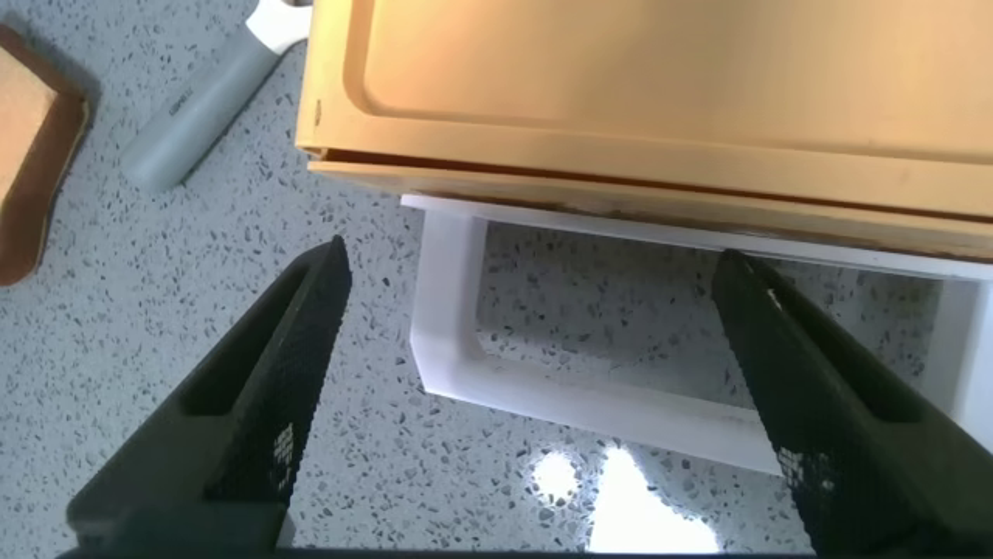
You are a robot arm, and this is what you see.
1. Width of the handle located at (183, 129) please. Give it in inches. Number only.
0.9
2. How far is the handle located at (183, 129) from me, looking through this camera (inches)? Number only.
8.1
